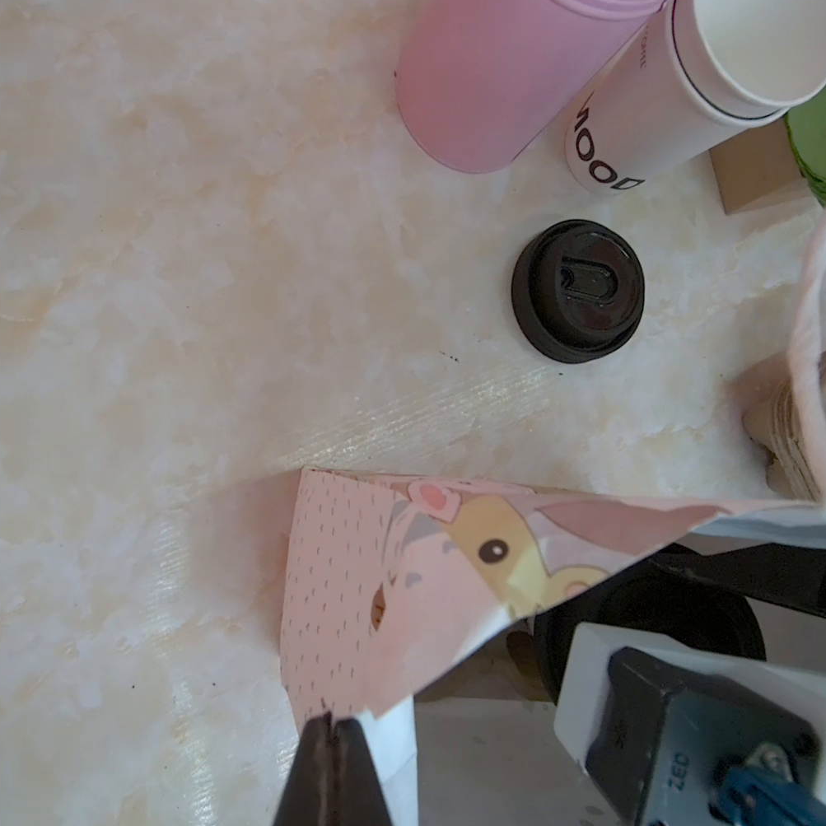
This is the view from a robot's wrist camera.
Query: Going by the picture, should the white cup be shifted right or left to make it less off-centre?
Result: left
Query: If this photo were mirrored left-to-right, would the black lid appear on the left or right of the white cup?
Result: right
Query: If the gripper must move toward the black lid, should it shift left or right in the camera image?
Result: right
